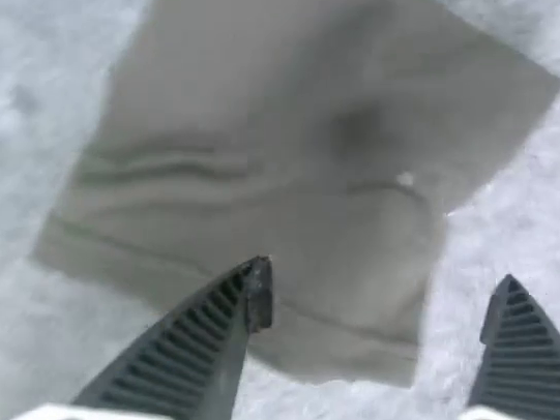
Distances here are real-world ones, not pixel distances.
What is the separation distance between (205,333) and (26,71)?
0.509ft

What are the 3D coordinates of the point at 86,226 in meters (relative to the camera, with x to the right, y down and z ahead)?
(-0.089, 0.007, 0.219)

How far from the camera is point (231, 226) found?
0.22 m

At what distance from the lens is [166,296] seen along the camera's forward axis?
9.10 inches

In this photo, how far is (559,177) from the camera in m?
0.24

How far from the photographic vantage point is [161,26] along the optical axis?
19.6cm

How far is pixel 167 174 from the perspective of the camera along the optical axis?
0.21m

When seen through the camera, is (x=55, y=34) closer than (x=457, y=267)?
Yes

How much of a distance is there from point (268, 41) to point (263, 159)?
51 mm

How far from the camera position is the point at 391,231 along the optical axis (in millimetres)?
207

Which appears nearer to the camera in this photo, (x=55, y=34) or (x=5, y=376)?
(x=55, y=34)

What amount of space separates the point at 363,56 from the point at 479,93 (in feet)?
0.19

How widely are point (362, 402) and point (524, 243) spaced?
0.401 ft

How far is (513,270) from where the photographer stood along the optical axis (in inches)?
9.79

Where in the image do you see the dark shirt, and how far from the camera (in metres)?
(298, 154), 0.213 metres

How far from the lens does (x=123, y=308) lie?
0.23m

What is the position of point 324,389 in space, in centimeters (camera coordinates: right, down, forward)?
(2.4, 9.7, 25.7)
